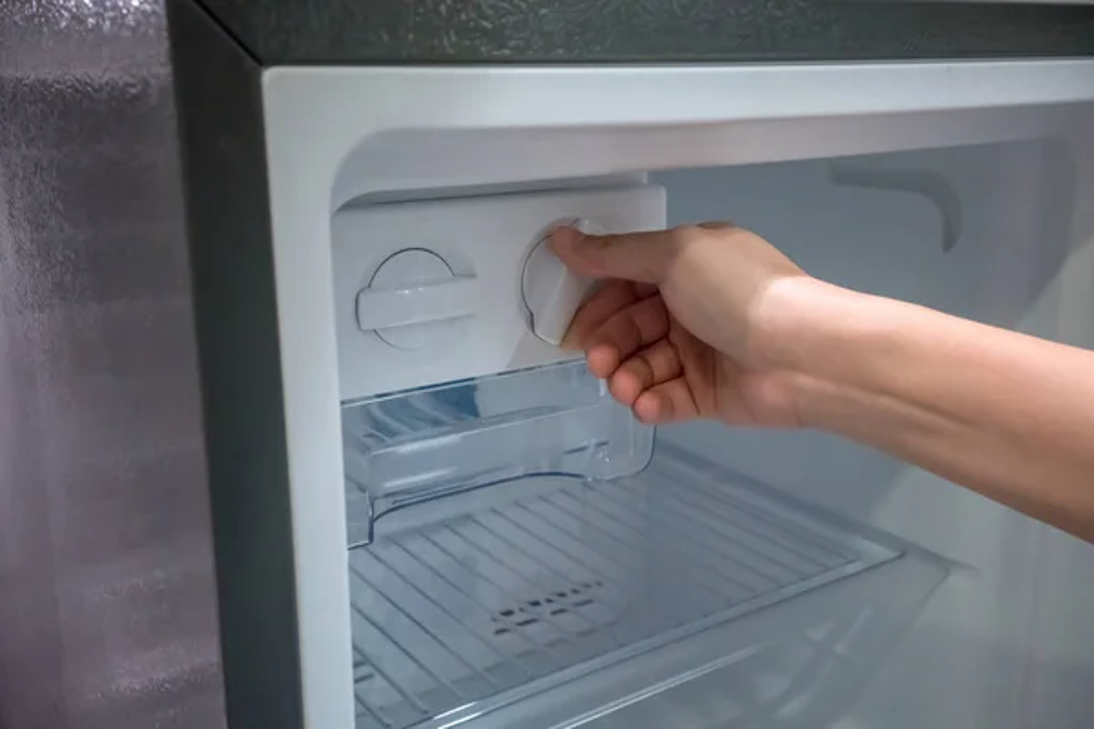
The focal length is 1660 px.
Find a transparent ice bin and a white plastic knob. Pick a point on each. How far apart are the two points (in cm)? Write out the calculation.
Transparent ice bin: pixel (485, 438), depth: about 88.9 cm
White plastic knob: pixel (553, 287), depth: about 78.3 cm
Offset across the image: about 8.4 cm
Depth offset = 88.9 - 78.3 = 10.6 cm
Distance = sqrt(offset across the image^2 + depth offset^2) = sqrt(8.4^2 + 10.6^2) = 13.5 cm
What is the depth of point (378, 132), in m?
0.623
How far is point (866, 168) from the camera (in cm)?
102.6
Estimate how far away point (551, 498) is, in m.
1.136
